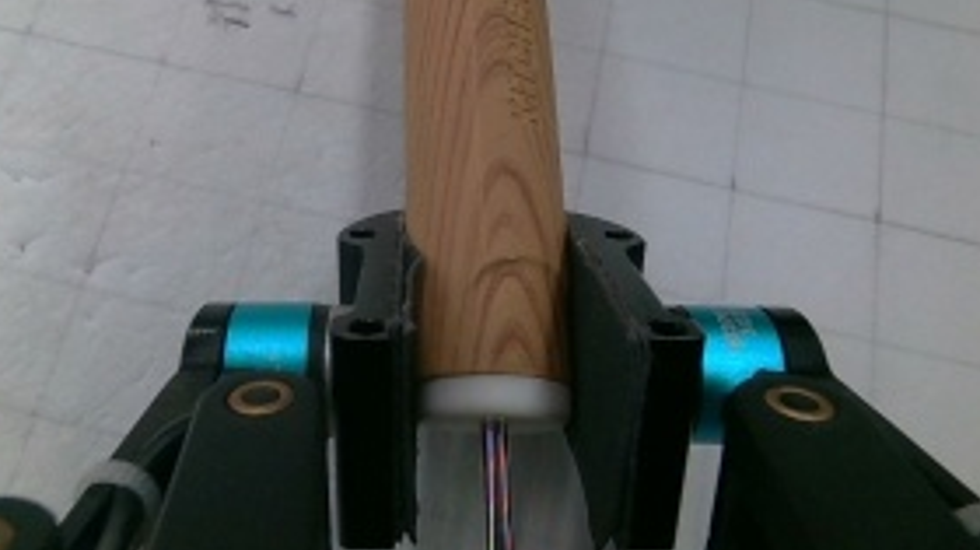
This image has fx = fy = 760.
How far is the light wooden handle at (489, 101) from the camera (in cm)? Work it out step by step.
True size ≈ 1.8 cm
Endpoints: (407, 101), (554, 101)
Size in the image = 554 − 407 = 147 px
Depth = focal length × true size ÷ size in the image = 760 × 1.8 ÷ 147 = 9.3 cm
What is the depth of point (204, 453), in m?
0.06
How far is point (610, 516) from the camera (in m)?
0.07
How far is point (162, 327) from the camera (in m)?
0.11
